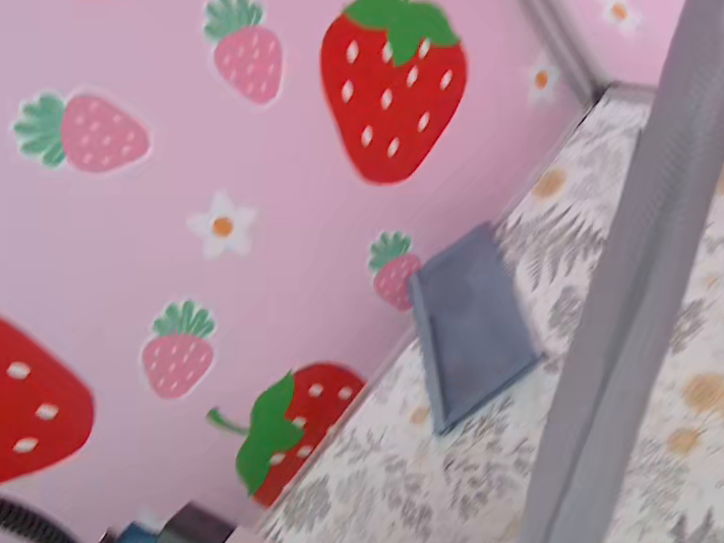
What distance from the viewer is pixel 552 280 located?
643 millimetres

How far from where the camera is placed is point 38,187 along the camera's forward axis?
64.3 cm

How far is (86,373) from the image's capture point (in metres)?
0.70

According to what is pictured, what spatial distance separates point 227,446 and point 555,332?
374 millimetres

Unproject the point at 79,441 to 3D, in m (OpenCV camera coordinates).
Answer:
(-0.252, 0.148, 0.712)

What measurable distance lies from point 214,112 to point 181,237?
11.3cm

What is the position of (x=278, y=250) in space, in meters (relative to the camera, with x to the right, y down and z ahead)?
(-0.078, -0.020, 0.735)

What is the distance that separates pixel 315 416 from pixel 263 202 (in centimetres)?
23.7

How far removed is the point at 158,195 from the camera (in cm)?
67.8

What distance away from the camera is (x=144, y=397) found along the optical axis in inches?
28.53

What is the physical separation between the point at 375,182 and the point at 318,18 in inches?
6.43

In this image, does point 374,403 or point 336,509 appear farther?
point 374,403

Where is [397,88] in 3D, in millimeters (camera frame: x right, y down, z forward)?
(42, -181, 737)

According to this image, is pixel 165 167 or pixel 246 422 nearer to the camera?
pixel 165 167

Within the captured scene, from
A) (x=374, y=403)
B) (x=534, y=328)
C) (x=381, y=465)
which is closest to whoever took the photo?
(x=534, y=328)

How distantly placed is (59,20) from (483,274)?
0.42 metres

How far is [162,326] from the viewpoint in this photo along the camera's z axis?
713 mm

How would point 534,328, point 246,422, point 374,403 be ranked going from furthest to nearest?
point 246,422
point 374,403
point 534,328

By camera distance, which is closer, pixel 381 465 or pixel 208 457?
pixel 381 465

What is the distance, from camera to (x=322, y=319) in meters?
0.77

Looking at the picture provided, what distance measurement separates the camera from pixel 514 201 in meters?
0.81

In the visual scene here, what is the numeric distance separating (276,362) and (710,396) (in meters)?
0.46

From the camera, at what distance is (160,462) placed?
74.8cm
